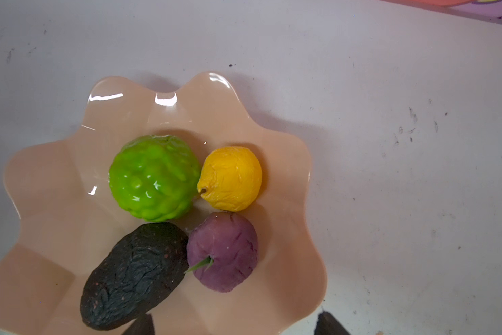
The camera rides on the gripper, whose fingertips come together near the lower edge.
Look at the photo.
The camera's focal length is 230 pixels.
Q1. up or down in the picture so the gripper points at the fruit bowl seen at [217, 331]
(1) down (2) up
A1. 1

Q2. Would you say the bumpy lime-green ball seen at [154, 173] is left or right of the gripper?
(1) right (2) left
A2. 2

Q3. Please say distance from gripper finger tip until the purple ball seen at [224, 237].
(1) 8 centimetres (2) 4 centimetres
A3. 1

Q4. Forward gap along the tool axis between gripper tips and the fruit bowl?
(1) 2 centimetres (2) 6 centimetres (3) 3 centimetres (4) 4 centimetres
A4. 2

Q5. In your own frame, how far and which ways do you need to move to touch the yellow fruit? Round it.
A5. Left: 0 centimetres, then up: 2 centimetres, then forward: 9 centimetres.

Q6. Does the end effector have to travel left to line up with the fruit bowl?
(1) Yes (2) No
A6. 1

